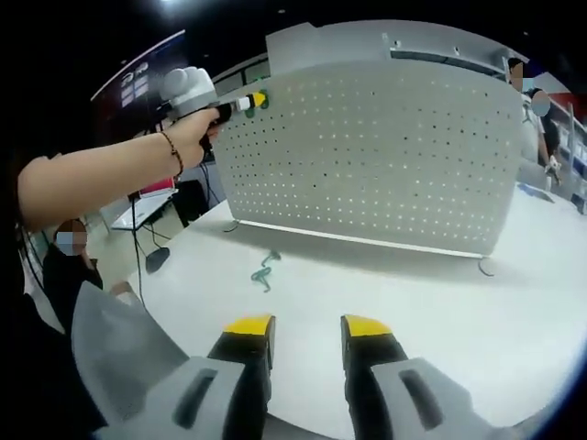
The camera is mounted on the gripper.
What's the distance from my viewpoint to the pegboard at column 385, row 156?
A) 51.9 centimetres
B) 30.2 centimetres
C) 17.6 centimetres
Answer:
B
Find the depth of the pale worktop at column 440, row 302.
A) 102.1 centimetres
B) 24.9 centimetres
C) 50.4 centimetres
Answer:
B
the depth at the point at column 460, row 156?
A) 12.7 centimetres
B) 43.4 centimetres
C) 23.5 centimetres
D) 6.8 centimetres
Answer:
C
